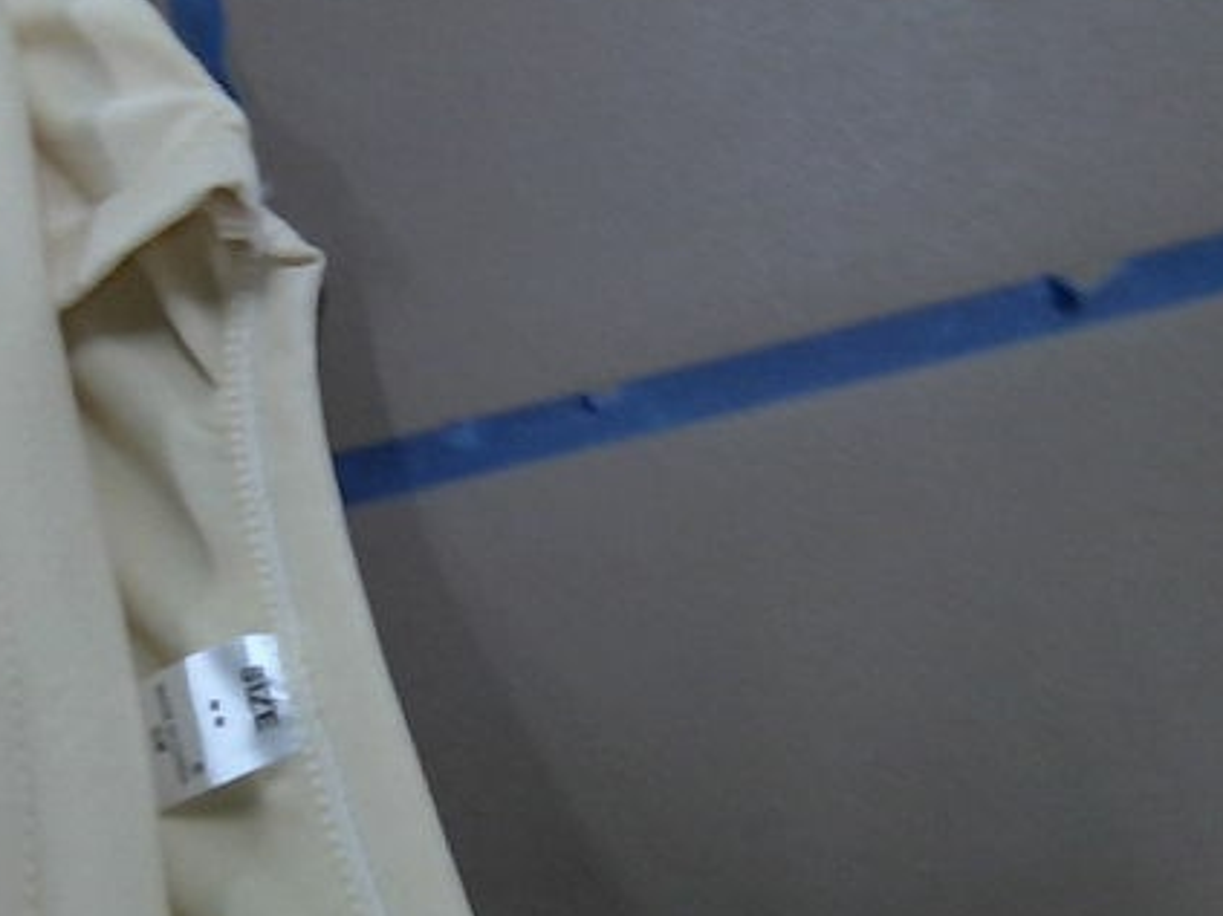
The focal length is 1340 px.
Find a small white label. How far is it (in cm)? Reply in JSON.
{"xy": [221, 718], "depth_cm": 18.7}
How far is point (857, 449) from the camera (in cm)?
21.1
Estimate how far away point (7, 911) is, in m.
0.17
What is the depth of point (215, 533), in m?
0.20
